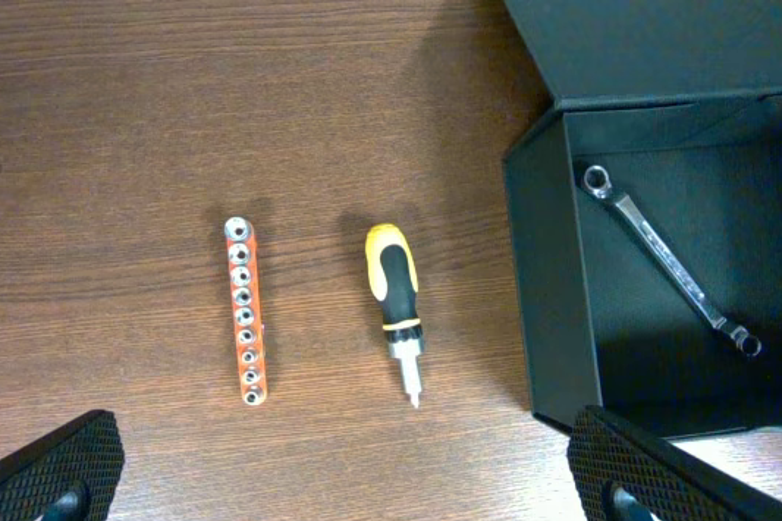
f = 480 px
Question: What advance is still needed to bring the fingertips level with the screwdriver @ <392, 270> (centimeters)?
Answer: 19.3 centimeters

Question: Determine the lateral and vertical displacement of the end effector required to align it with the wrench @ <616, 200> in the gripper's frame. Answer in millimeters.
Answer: Right: 183 millimeters / down: 30 millimeters

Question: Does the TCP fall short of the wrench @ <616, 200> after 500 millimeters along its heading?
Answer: No

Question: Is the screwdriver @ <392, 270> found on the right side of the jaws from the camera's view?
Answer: Yes

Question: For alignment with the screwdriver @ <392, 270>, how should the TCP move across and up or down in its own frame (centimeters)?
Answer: Right: 2.7 centimeters / down: 6.0 centimeters

